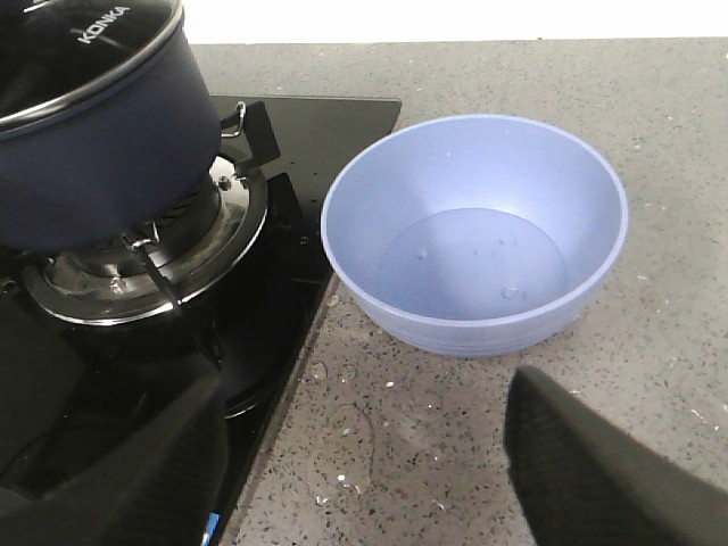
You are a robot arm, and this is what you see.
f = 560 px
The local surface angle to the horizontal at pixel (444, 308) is 7 deg.
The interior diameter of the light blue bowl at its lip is 5.6 in.
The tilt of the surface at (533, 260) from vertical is 75 deg.
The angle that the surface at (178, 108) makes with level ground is 85 deg.
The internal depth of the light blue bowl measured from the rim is 2.5 in.
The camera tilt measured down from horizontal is 49 deg.
